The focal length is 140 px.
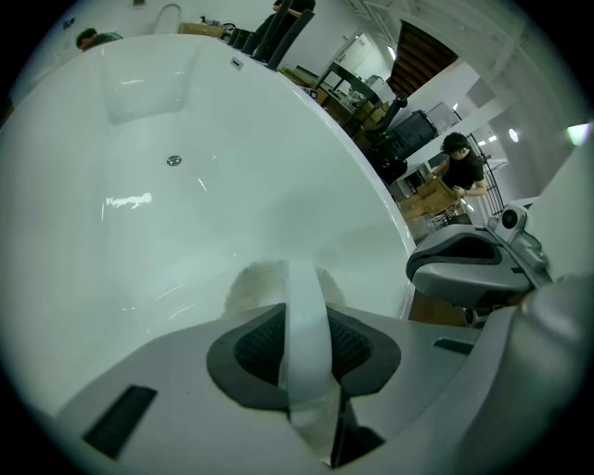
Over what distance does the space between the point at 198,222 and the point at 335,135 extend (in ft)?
1.61

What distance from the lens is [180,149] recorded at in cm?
46.6

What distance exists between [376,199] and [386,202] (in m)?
0.02

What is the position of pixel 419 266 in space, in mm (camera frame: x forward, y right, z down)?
(93, 100, 24)

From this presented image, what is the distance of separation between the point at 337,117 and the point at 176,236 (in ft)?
9.47

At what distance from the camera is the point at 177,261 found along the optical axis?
1.199 feet

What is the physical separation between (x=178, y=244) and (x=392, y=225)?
1.878 feet

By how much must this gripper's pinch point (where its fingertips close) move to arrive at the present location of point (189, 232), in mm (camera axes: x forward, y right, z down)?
(303, -375, -70)

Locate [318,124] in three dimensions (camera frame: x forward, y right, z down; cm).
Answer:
(21.0, 3.9, -20.2)

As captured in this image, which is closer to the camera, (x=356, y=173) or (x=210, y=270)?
(x=356, y=173)

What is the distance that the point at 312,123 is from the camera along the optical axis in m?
0.22

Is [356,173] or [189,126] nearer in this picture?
[356,173]

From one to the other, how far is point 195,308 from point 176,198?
389 millimetres

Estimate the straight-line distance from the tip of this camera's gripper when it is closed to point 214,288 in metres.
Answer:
0.39

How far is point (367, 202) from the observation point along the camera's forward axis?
0.21m

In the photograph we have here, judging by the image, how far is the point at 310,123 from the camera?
218 mm

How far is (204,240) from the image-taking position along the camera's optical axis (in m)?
0.43

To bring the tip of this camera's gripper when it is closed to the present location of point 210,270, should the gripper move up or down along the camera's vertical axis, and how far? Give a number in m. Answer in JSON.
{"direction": "down", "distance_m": 0.052}

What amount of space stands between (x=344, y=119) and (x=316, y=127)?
2.66 m

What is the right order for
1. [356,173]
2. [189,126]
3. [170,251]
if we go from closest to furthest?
[356,173]
[170,251]
[189,126]

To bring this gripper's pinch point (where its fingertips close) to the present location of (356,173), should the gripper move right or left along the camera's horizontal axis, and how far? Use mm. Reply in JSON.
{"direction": "right", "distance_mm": 88}

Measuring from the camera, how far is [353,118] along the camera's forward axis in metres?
1.75

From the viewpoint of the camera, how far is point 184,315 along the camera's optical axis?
12.43 inches

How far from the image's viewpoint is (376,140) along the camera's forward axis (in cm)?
148.3

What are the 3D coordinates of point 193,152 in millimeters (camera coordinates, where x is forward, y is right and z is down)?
(495, -470, -386)

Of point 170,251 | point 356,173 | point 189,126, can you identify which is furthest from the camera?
point 189,126
